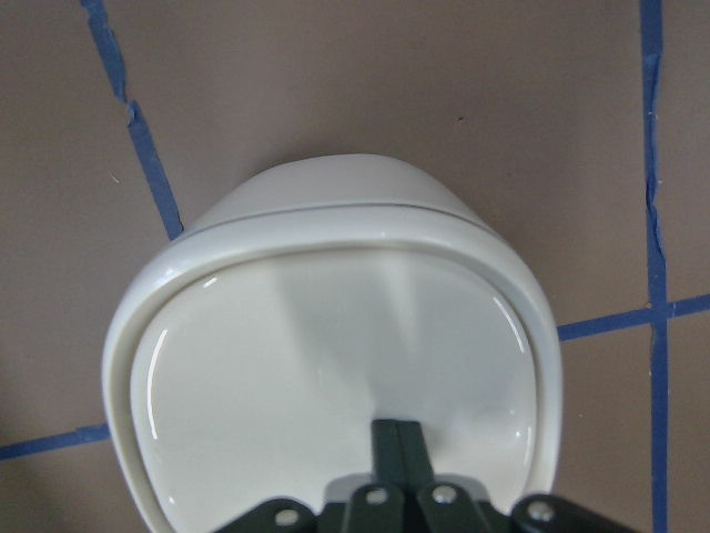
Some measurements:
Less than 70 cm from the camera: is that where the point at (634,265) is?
yes
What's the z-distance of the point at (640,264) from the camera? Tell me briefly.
About 27.5 cm.
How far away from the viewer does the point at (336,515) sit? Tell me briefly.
Around 11.4 cm.
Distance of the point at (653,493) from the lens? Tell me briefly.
Estimated at 33.4 cm.
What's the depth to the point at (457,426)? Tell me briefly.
The camera is 15.1 cm from the point at (457,426).
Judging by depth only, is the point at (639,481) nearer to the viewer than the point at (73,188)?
no
